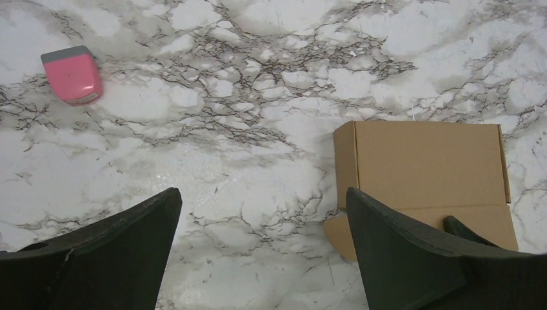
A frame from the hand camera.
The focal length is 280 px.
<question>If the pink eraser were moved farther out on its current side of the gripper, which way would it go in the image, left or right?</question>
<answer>left</answer>
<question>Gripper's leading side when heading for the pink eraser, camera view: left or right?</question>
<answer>left</answer>
